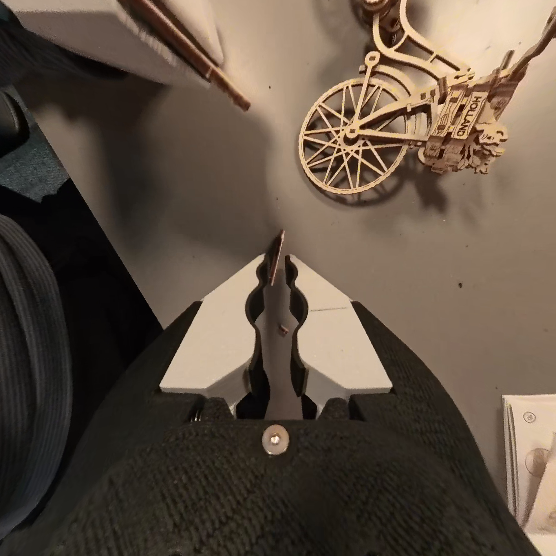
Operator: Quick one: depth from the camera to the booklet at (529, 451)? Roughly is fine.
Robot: Roughly 142 mm.
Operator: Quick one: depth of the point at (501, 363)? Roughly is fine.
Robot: Depth: 150 mm.
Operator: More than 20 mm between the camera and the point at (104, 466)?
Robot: Yep
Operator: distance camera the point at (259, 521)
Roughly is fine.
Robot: The point at (259, 521) sits about 40 mm away.
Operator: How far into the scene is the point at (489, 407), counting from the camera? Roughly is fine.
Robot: I'd estimate 152 mm.
